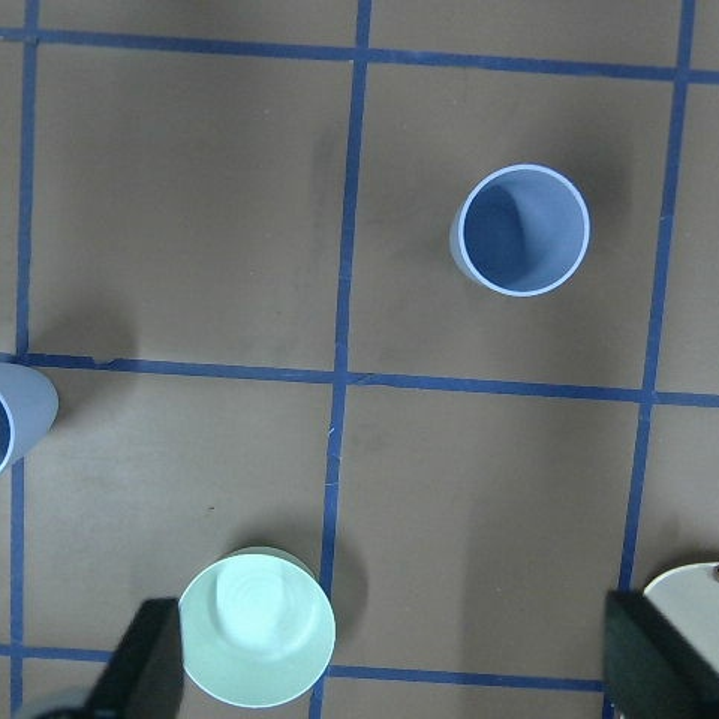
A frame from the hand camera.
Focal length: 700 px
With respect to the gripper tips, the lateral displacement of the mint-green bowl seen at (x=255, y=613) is 8.0 centimetres to the left.
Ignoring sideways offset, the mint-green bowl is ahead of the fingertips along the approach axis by 37.4 centimetres.
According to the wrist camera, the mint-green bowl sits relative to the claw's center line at 18.2 centimetres down.
